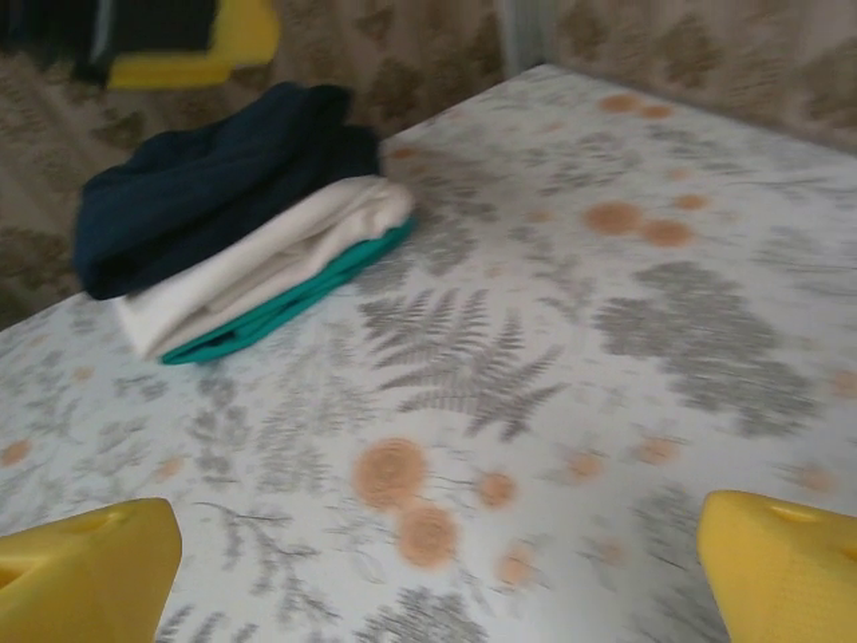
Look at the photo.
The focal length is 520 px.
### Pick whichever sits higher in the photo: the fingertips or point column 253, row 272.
Point column 253, row 272

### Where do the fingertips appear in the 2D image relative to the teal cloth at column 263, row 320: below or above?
Below

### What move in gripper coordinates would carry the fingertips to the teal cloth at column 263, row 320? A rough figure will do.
Left: 12 centimetres, down: 8 centimetres, forward: 27 centimetres

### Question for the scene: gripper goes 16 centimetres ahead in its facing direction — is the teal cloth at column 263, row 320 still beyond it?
Yep

